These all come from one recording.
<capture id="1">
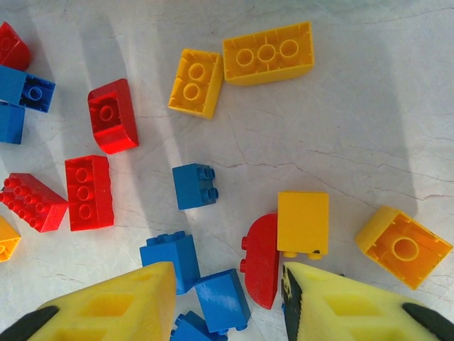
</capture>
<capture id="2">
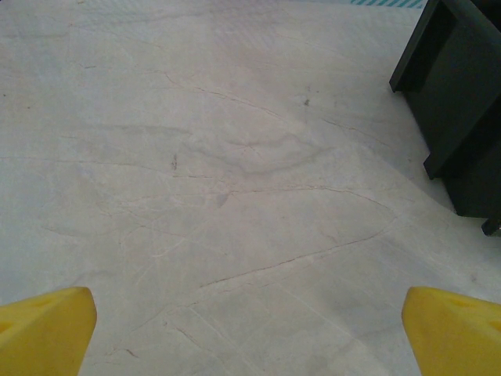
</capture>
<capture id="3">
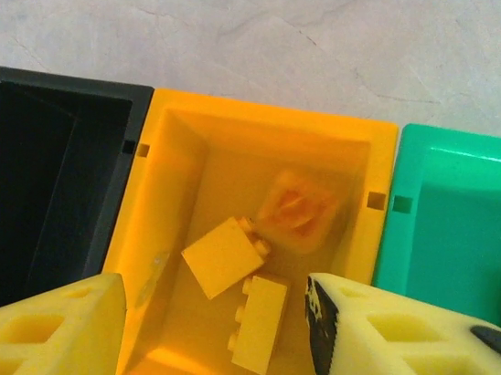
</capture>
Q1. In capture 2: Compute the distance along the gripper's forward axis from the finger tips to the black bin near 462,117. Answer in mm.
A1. 99 mm

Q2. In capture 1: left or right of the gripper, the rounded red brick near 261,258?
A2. Right

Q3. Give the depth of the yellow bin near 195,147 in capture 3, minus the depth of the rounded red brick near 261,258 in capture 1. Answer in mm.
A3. 45 mm

